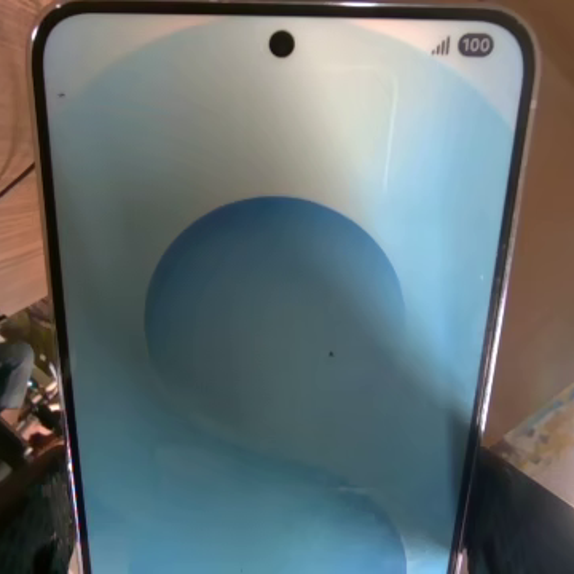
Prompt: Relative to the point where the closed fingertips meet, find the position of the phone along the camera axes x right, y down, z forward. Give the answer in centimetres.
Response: 0.2, -5.4, -2.4

